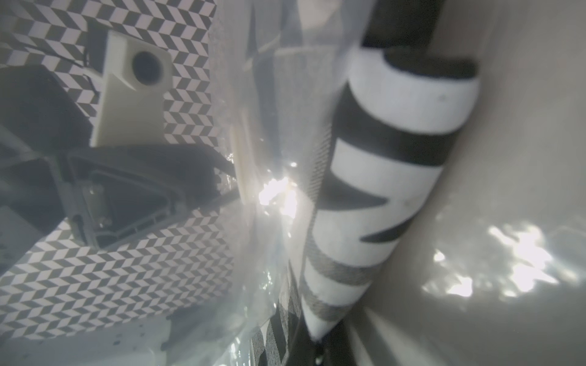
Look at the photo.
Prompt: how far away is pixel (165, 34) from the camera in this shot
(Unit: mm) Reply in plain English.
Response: Relative to the camera, pixel (165, 34) sits at a depth of 407 mm.

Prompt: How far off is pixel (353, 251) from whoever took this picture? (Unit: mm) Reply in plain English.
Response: Pixel (353, 251) has a depth from the camera of 61 mm.

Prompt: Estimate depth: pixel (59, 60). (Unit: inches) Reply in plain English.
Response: From the lens, pixel (59, 60) is about 14.4 in away.

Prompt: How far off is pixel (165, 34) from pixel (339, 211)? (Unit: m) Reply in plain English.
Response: A straight line from pixel (339, 211) to pixel (165, 34) would be 0.526 m long.

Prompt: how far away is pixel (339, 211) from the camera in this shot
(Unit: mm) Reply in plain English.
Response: Looking through the camera, pixel (339, 211) is about 60 mm away.

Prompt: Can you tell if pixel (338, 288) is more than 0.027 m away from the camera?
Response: yes

